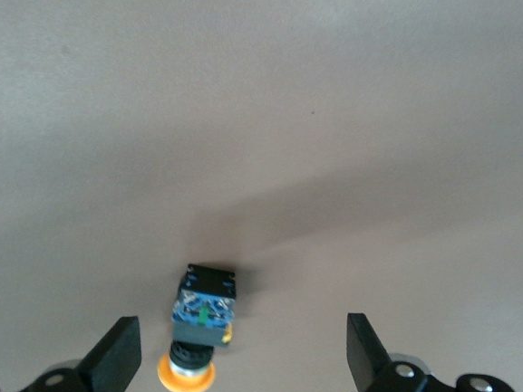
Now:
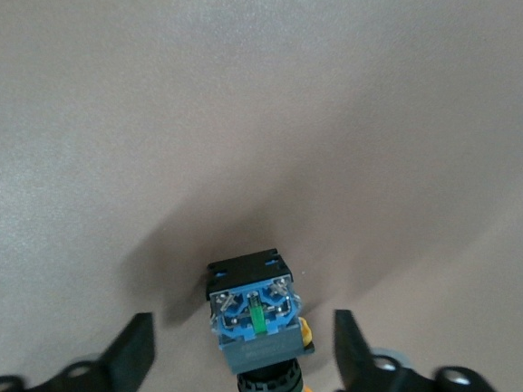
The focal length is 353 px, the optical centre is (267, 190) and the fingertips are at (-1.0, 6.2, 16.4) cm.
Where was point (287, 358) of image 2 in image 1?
[209, 344]
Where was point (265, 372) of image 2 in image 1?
[192, 346]
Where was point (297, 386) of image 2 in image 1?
[207, 361]
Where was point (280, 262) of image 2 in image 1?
[232, 286]
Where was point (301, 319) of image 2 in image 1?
[229, 323]
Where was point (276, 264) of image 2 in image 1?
[229, 288]
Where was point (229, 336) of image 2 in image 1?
[180, 317]
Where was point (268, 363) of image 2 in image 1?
[196, 342]
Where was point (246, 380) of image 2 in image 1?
[178, 345]
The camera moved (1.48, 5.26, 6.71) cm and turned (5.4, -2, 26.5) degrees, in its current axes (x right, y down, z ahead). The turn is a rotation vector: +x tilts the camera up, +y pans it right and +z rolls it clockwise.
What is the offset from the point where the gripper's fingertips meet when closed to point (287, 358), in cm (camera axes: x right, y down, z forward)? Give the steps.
In image 1: (209, 344)
Lens distortion: small
With the camera's turn undone = (209, 344) rotated by (-5.4, 2, -26.5) degrees = (305, 392)
Parallax in y = 392 - 358 = 34 px
Pixels from centre = 392 - 190 = 202 px
Depth = (focal length × move down - pixels from centre × move ahead) / parallax = (353 × 5.26 - 202 × 6.71) / 34 = (1856.78 - 1355.42) / 34 = 501.36 / 34 = 14.7 cm
Right of the camera = (x - centre x) × depth / focal length = (287 - 267) × 14.7 / 353 = 0.8 cm
Down from the camera = (y - centre y) × depth / focal length = (358 - 190) × 14.7 / 353 = 7.0 cm
Offset = (right, down, depth) - fingertips = (0.8, 7.0, 14.7) - (-1.0, 6.2, 16.4) = (1.8, 0.8, -1.7) cm
Between the fingers? yes
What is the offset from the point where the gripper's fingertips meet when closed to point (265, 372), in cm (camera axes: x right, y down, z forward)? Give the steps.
In image 1: (192, 346)
Lens distortion: small
With the camera's turn undone = (192, 346) rotated by (-5.4, 2, -26.5) degrees = (290, 401)
Parallax in y = 401 - 372 = 29 px
Pixels from centre = 401 - 190 = 211 px
Depth = (focal length × move down - pixels from centre × move ahead) / parallax = (353 × 5.26 - 211 × 6.71) / 29 = (1856.78 - 1415.81) / 29 = 440.97 / 29 = 15.2 cm
Right of the camera = (x - centre x) × depth / focal length = (265 - 267) × 15.2 / 353 = -0.1 cm
Down from the camera = (y - centre y) × depth / focal length = (372 - 190) × 15.2 / 353 = 7.8 cm
Offset = (right, down, depth) - fingertips = (-0.1, 7.8, 15.2) - (-1.0, 6.2, 16.4) = (0.9, 1.6, -1.2) cm
Between the fingers? maybe
